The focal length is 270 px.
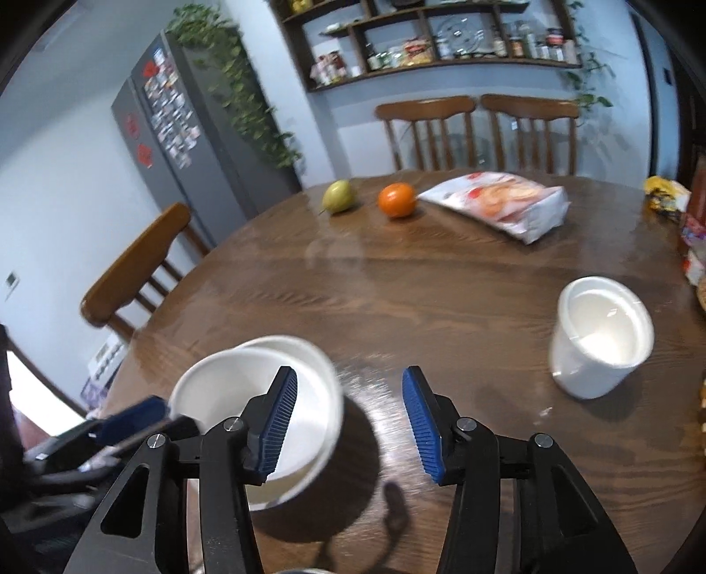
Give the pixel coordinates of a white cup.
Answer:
(600, 335)

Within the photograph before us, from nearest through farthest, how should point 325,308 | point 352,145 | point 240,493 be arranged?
1. point 240,493
2. point 325,308
3. point 352,145

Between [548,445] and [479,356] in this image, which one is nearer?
[548,445]

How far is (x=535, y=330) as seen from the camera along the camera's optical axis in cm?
20.5

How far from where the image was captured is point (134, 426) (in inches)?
4.52

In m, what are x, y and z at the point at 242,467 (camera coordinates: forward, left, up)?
(0.063, 0.031, -0.047)

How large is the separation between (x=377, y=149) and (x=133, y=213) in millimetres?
1578

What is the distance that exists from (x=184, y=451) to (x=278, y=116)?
1507 mm

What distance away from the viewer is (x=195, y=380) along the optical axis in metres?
0.184

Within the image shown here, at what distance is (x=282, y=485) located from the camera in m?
0.136

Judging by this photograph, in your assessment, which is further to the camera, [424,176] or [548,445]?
[424,176]

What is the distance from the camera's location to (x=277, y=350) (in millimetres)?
209

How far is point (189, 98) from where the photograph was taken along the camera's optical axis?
0.759m

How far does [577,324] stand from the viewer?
0.552 ft

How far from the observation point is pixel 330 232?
443 mm

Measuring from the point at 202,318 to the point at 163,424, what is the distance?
0.331 metres

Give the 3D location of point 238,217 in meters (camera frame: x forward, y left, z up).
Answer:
(1.211, 0.552, 0.415)

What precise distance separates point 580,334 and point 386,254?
25.1cm
